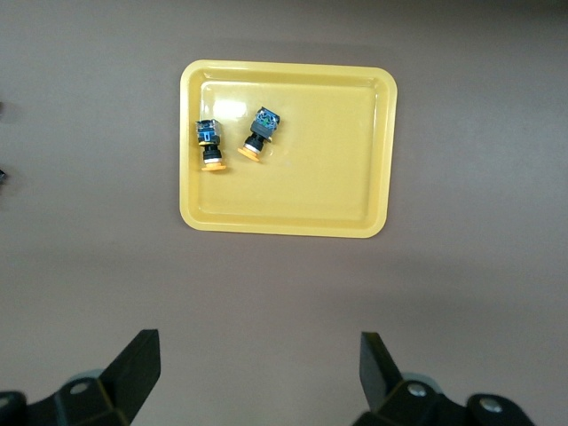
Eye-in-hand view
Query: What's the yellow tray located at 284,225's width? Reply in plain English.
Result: Something like 33.7 centimeters.
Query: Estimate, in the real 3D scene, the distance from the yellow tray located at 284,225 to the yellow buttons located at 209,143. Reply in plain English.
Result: I get 17.7 centimeters.
